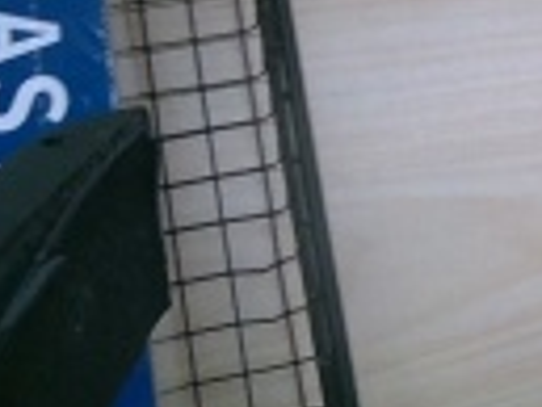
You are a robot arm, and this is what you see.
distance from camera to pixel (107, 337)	91 mm.
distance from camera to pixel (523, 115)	259 mm.
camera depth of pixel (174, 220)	254 mm.
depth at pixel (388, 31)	262 mm.
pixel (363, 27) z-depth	261 mm.
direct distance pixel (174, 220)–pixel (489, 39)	104 mm.
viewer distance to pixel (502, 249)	254 mm.
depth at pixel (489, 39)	262 mm.
